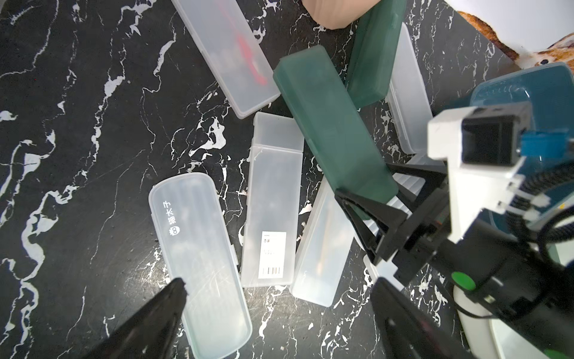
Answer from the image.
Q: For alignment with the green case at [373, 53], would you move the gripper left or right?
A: right
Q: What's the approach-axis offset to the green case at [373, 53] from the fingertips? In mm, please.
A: roughly 257 mm
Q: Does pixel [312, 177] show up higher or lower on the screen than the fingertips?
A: higher
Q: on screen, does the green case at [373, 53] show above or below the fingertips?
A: above
